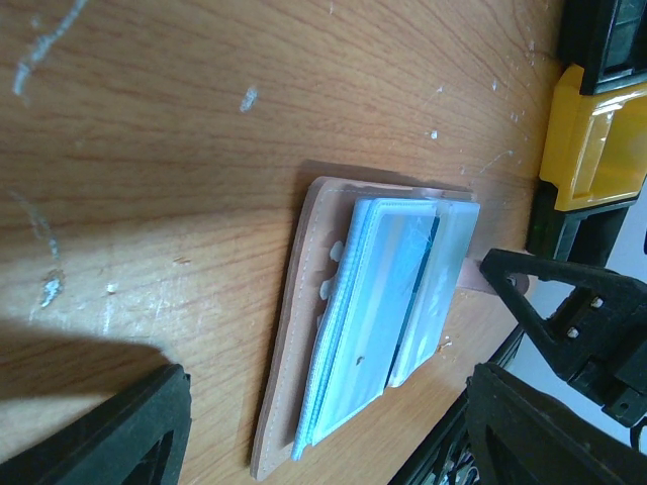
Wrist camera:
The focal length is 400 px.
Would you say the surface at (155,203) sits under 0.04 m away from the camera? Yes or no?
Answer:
no
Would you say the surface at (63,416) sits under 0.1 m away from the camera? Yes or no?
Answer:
yes
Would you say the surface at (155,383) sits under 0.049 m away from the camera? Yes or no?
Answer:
no
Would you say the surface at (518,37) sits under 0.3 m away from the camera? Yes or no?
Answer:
yes
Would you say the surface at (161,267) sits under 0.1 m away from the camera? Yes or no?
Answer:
yes
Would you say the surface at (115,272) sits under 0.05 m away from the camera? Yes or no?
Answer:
no
